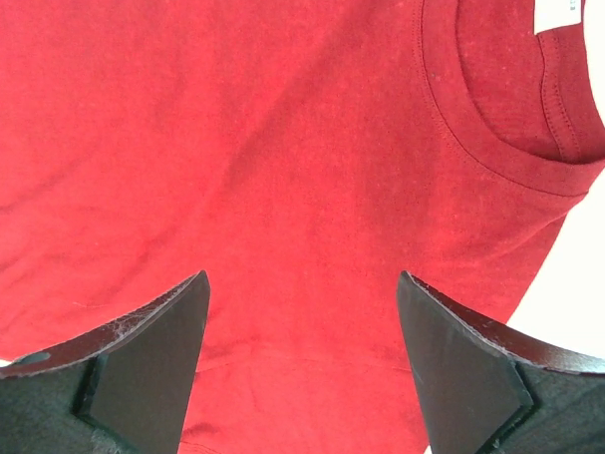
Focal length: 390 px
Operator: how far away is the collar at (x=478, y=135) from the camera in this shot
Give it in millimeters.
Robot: 235 mm
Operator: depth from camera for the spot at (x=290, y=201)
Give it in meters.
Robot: 0.269 m
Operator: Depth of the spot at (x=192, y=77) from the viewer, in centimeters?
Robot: 26.7 cm
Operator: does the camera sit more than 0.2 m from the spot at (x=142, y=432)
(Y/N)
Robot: N
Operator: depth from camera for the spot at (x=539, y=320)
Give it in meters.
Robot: 0.248 m
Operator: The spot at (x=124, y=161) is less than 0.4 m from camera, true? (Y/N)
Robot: Y
